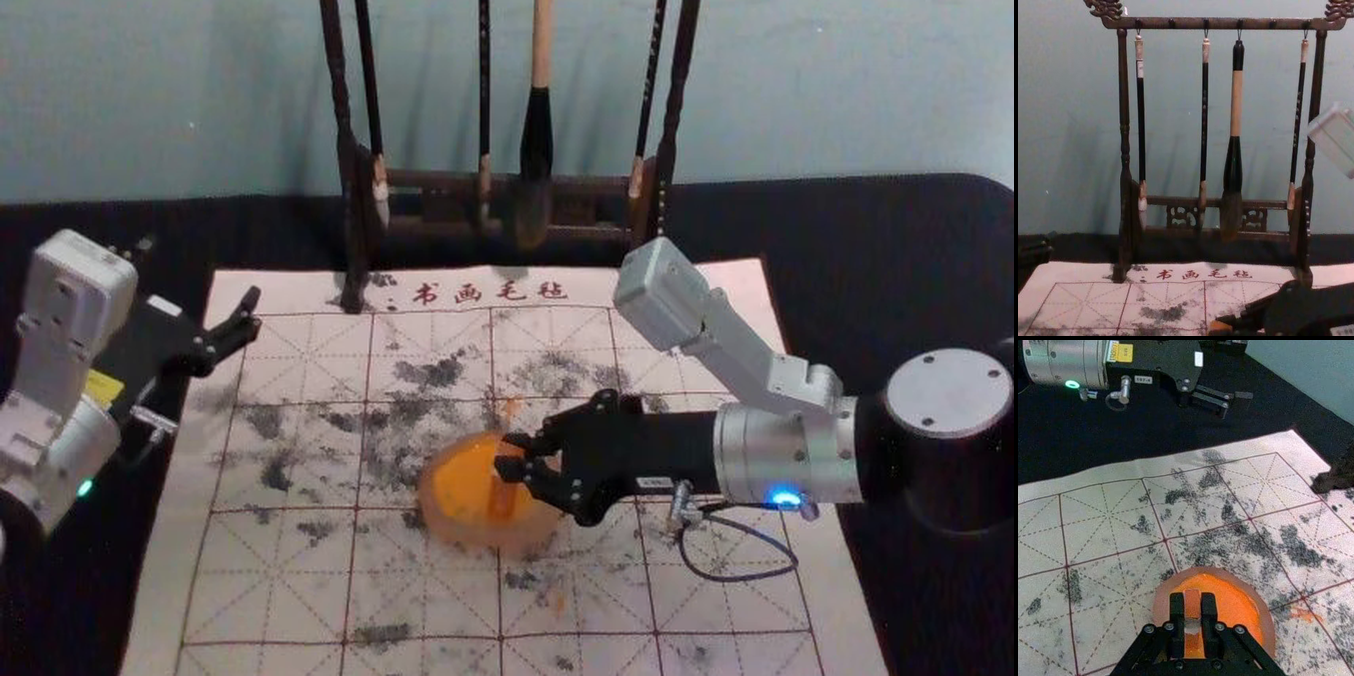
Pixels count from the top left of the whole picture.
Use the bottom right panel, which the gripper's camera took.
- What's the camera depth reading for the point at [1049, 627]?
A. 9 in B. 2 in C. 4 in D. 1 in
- A
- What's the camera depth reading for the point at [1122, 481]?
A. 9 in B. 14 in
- B
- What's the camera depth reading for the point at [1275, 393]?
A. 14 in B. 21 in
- B
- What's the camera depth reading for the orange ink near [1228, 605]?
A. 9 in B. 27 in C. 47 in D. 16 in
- A
